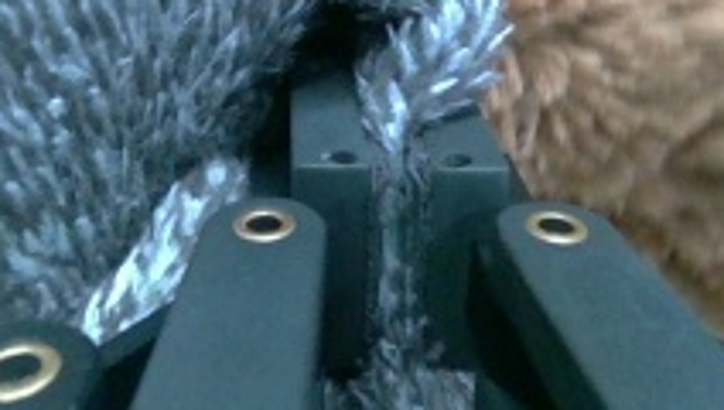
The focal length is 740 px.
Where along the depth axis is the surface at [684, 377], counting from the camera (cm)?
5.9 centimetres
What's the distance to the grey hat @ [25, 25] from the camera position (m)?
0.083 metres
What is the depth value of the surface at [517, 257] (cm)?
7.1 centimetres
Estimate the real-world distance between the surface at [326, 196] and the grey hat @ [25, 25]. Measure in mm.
41 millimetres
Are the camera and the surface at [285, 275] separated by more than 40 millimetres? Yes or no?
yes
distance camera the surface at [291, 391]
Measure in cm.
5.9 centimetres
